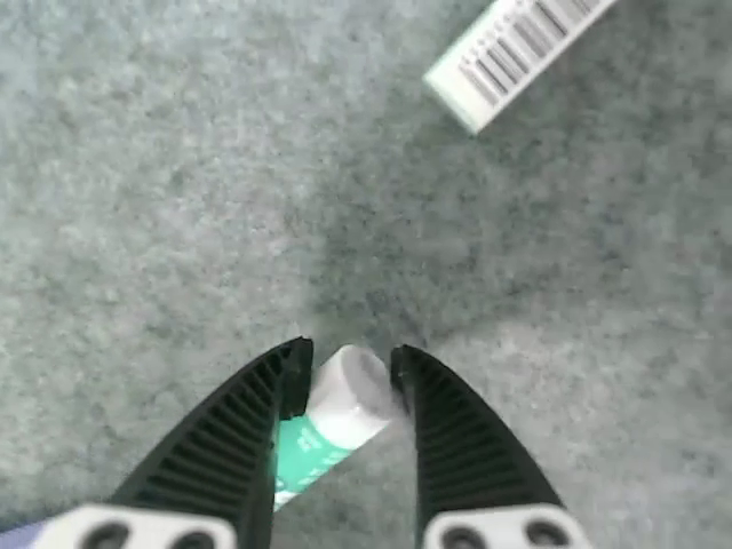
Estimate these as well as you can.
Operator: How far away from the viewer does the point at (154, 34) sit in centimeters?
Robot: roughly 12.7 centimeters
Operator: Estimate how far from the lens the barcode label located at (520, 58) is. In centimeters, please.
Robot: roughly 10.0 centimeters
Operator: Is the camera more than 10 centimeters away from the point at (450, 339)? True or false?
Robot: true
